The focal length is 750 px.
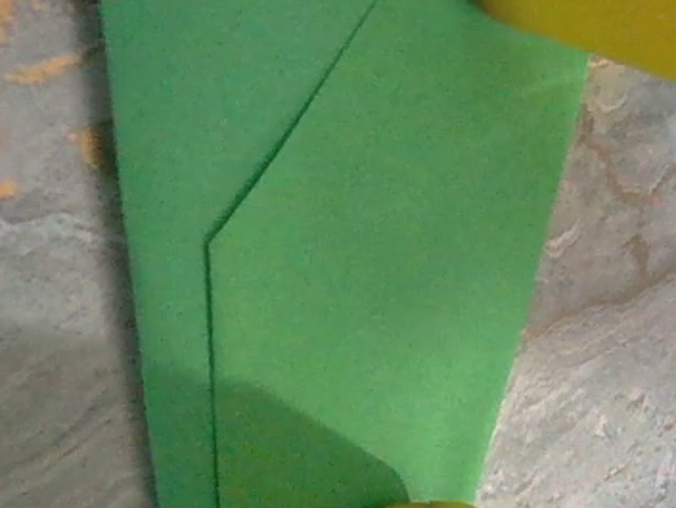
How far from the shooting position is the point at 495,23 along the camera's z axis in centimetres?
8.6

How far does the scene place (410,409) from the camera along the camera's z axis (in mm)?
88

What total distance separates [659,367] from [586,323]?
26 millimetres

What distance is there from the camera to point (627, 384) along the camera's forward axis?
0.396 feet

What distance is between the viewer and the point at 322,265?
0.249 ft

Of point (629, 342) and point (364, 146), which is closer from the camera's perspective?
point (364, 146)

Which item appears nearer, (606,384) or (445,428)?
(445,428)

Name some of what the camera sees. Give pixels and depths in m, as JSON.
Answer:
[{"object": "folded green paper", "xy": [345, 244], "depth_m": 0.077}]

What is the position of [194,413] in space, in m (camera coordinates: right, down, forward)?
(-0.013, 0.015, 0.071)

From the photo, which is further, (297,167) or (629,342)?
(629,342)

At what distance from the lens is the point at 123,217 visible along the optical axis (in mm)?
66

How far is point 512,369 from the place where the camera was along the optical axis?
0.332ft

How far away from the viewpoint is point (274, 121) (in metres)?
0.070

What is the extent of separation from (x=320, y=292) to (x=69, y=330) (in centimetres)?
2.4

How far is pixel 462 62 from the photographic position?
84 millimetres

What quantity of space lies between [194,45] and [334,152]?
0.67 inches

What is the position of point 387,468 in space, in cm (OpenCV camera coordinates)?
(0.6, 2.5, 8.7)

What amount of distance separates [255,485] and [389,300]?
24mm
